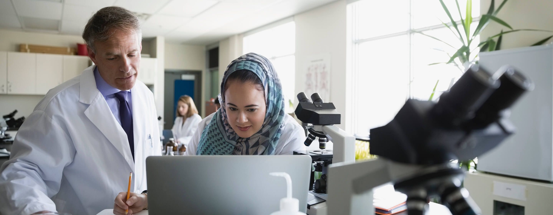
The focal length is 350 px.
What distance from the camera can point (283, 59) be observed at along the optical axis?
21.6 ft

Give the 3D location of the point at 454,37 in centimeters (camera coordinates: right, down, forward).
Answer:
(189, -74, 374)

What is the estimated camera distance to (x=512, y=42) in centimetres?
293

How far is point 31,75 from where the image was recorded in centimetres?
700

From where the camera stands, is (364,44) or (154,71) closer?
(364,44)

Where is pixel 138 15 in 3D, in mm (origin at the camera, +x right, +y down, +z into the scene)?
(-2280, -1524, 5836)

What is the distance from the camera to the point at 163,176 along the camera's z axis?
0.91 m

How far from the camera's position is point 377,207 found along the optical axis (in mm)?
1169

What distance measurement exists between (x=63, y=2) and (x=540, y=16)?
18.8 ft

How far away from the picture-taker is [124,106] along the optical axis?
1676mm

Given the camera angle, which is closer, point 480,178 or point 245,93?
point 245,93

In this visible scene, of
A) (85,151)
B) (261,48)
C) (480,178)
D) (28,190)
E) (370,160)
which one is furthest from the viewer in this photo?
(261,48)

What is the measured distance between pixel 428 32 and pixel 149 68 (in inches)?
233

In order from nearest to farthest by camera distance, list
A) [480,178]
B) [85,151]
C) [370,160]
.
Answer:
[370,160] → [85,151] → [480,178]

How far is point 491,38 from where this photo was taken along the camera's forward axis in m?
2.89

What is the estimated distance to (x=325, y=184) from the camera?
1223mm

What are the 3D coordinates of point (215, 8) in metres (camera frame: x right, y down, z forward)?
(-0.95, -1.54, 5.51)

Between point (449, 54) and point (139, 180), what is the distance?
3.32 m

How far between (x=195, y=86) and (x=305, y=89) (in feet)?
14.7

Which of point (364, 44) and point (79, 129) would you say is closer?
point (79, 129)

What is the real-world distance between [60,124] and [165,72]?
794cm

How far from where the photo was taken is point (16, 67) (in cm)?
689

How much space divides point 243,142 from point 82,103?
707 millimetres
